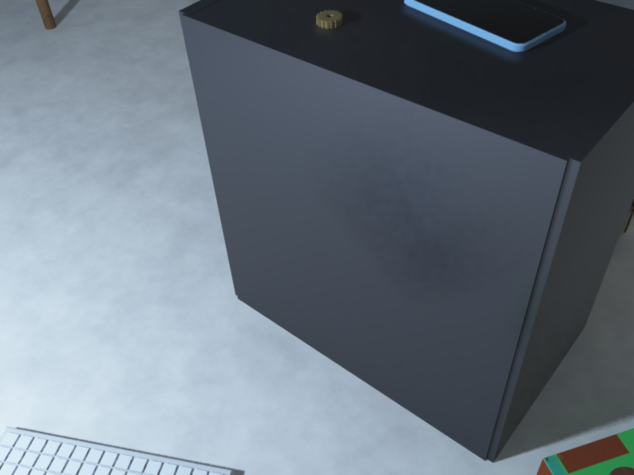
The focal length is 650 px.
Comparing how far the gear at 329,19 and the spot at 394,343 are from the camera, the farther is the spot at 394,343.
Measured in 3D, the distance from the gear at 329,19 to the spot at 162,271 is 21.2 inches.
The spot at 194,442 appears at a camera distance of 31.9 inches.
